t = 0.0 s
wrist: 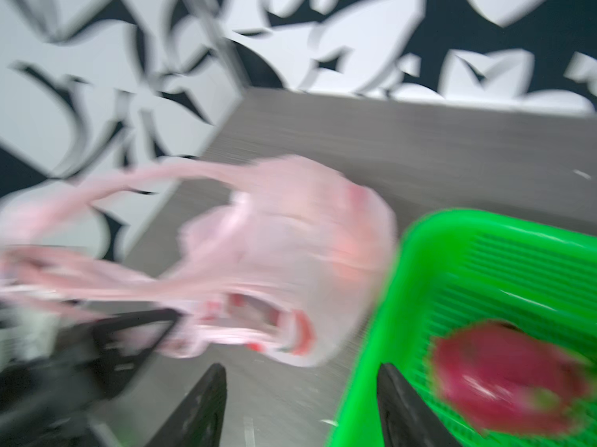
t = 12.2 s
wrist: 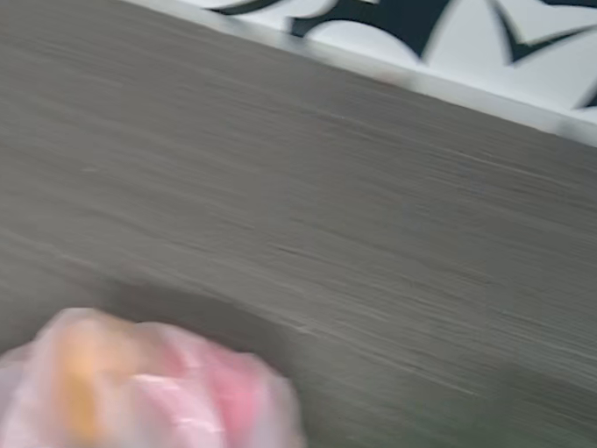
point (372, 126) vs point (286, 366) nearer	Point (286, 366)
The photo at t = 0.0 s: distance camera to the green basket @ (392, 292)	0.275 m
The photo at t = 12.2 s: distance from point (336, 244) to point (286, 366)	0.097 m
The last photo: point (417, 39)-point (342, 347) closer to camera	Point (342, 347)
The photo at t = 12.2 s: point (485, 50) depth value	0.529 m
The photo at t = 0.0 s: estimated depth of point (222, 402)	0.087 m
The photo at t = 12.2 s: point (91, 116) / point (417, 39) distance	0.273 m
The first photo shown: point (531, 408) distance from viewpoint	0.203 m
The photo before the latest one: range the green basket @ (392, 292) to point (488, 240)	0.123 m
